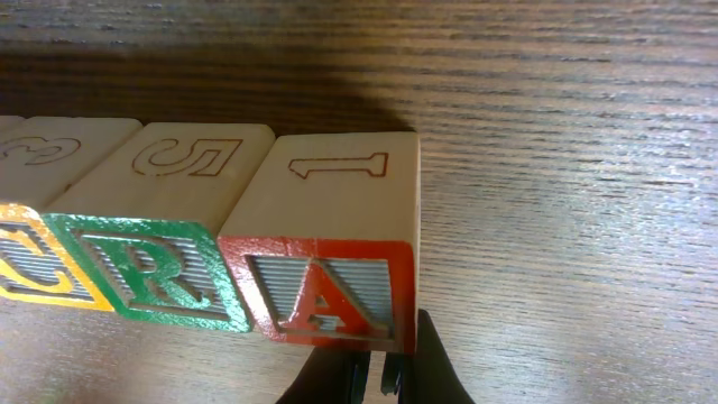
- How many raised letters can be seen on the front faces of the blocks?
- There are three letters visible on the front faces.
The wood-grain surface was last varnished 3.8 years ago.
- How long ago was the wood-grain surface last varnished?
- It was last varnished 3.8 years ago.
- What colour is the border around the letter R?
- Green.
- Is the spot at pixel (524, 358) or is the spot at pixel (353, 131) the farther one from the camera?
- The spot at pixel (524, 358)
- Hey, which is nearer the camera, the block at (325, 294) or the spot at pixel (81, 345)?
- The block at (325, 294)
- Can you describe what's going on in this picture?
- A row of wooden alphabet blocks with coloured, raised letters on their fronts and outlined numbers on top sits against a brown wood-grain surface. The black tips of a gripper are visible at the bottom edge, just below the block with the letter A.
